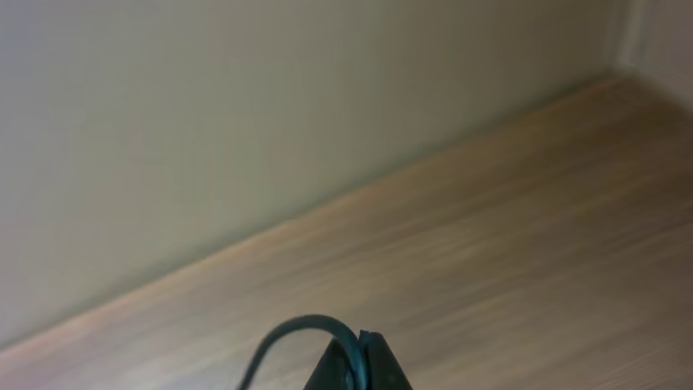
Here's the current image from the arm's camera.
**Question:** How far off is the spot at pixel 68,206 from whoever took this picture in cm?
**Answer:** 51.9 cm

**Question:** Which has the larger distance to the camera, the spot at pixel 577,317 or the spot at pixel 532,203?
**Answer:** The spot at pixel 532,203

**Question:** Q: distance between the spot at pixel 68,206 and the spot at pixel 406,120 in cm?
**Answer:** 45.8 cm

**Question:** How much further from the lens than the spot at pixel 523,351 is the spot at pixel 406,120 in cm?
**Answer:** 16.6 cm

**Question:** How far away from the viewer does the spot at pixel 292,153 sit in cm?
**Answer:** 55.4 cm

